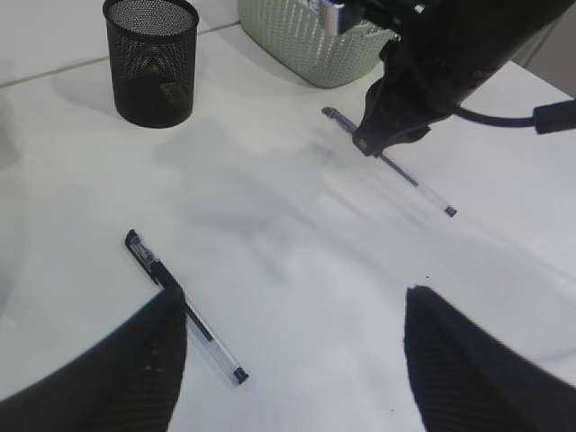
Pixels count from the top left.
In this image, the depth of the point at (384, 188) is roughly 47 centimeters.
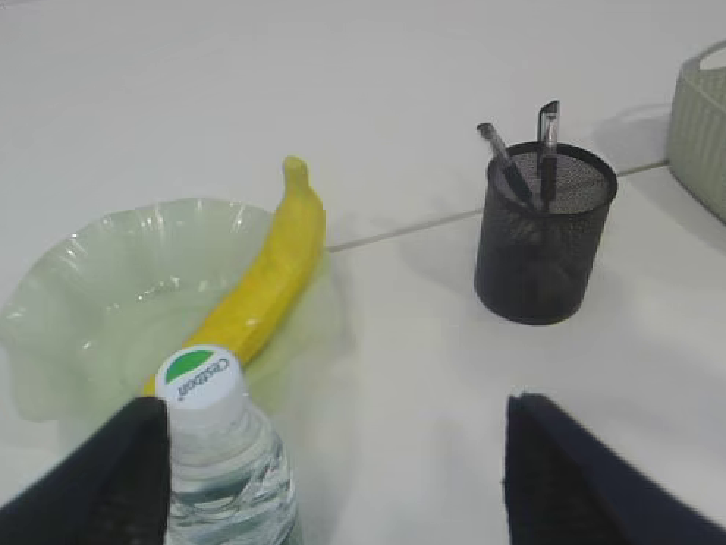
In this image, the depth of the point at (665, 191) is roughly 64 centimeters.
